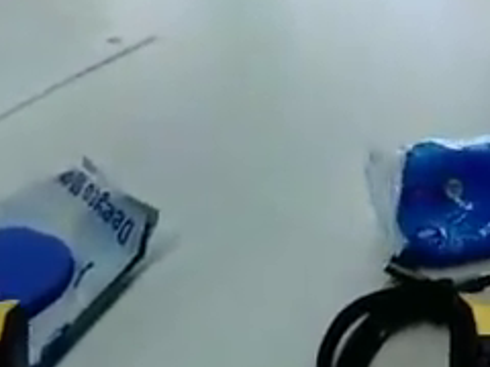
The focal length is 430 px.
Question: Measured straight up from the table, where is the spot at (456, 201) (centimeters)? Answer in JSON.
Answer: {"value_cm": 2.3}

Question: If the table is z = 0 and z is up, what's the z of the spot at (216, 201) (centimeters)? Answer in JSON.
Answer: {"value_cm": 0.0}

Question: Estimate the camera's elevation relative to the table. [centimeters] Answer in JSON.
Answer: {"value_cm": 21.5}

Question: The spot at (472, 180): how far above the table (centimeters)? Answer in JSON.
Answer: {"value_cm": 3.1}

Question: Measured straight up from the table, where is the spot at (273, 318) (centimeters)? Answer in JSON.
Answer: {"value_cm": 0.0}

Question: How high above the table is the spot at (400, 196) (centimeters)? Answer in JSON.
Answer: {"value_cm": 2.8}

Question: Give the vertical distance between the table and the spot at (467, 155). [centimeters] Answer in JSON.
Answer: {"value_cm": 4.2}

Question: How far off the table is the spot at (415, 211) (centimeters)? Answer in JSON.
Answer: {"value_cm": 2.1}

